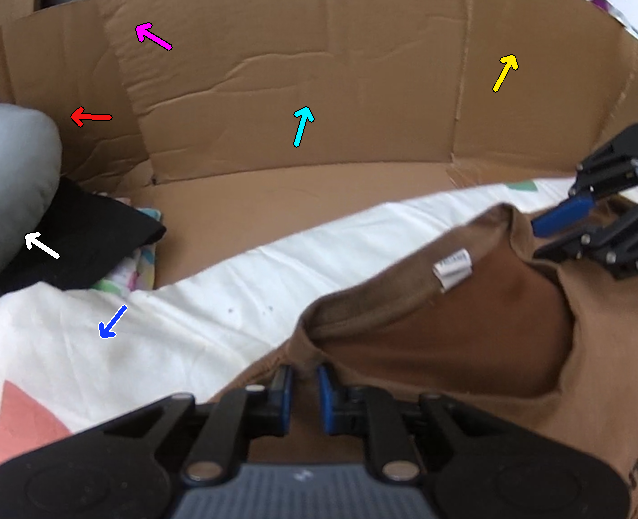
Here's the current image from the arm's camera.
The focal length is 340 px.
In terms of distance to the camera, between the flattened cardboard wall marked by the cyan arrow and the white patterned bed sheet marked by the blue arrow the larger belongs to the flattened cardboard wall.
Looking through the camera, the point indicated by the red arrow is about 22.9 cm away.
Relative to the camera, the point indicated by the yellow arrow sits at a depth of 23.6 cm.
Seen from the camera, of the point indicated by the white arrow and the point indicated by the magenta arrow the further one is the point indicated by the magenta arrow.
